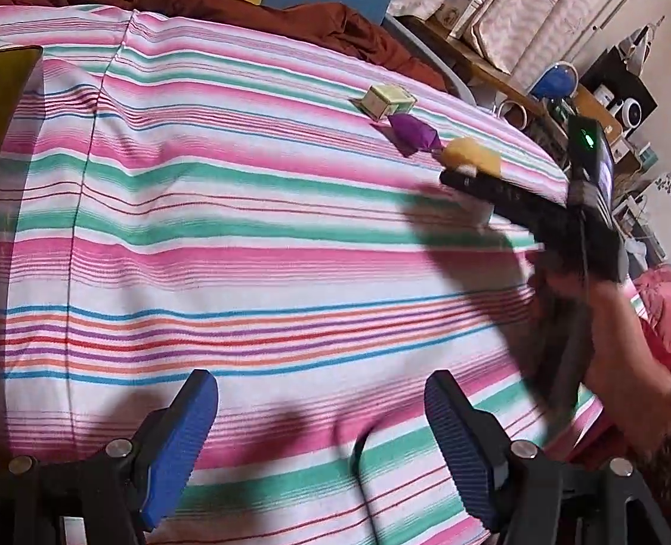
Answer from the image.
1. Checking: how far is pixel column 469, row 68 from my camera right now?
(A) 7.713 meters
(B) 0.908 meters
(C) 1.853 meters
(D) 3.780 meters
B
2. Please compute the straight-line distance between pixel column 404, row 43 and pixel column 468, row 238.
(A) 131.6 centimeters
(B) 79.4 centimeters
B
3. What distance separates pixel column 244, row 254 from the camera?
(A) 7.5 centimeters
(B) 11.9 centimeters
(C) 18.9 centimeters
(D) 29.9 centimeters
C
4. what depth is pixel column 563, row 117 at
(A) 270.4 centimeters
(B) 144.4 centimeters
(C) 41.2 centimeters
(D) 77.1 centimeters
B
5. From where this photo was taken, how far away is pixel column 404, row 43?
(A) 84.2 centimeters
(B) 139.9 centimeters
A
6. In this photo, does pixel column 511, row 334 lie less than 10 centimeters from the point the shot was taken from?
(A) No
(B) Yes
A
